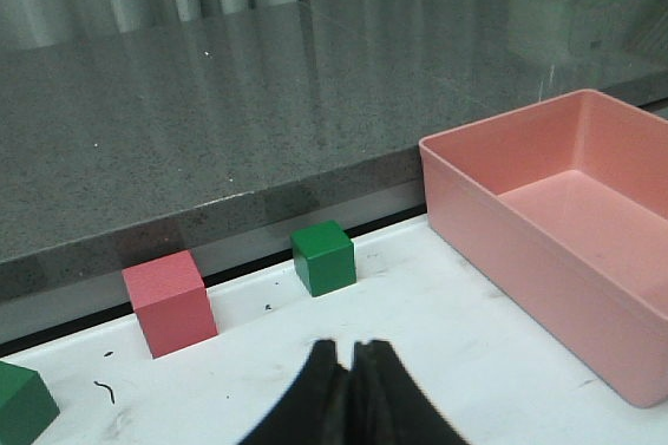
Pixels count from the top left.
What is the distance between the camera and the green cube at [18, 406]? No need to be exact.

43 cm

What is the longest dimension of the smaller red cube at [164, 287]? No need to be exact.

8 cm

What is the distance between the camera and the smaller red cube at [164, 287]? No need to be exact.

50 cm

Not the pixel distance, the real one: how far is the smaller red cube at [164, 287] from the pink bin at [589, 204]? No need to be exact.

47 cm

